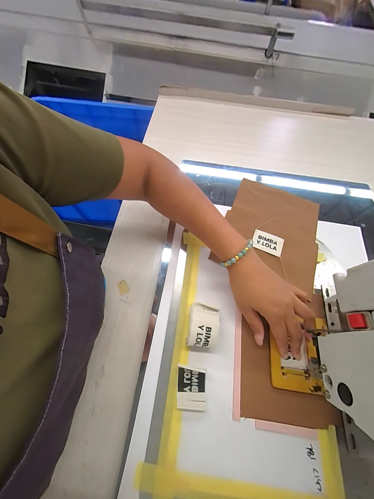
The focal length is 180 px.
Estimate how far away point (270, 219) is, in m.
0.360
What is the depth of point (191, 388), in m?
0.246
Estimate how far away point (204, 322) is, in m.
0.263
